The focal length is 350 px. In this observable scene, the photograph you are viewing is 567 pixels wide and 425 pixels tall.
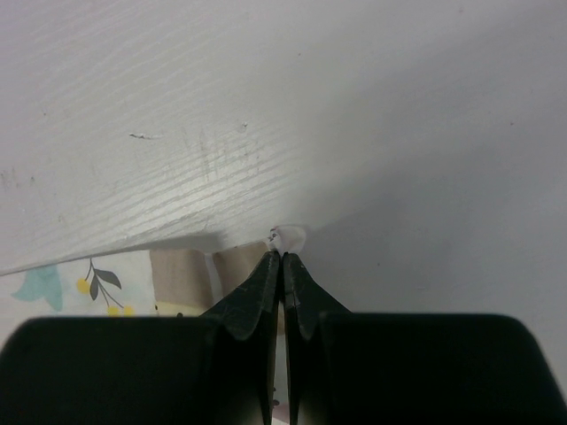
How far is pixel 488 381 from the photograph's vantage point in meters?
0.03

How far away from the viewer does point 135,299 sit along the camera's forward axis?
15.8cm

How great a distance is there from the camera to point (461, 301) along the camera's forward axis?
0.15 metres

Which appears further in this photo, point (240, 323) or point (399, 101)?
point (399, 101)

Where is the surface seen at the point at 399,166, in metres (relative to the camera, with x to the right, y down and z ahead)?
(0.048, -0.018, 0.141)

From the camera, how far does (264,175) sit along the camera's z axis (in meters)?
0.15

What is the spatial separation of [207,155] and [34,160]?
0.259 feet

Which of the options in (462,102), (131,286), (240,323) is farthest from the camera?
(131,286)

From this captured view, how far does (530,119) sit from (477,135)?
0.066 feet

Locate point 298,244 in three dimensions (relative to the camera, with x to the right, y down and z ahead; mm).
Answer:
(7, 14, 149)

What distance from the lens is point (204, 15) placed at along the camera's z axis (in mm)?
140

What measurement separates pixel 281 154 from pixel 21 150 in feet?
0.38

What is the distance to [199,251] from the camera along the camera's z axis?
15.3 centimetres

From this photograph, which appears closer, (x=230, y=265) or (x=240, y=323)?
(x=240, y=323)

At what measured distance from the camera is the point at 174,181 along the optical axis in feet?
0.49

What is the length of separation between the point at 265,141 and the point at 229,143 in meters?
0.01

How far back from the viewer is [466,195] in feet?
0.46

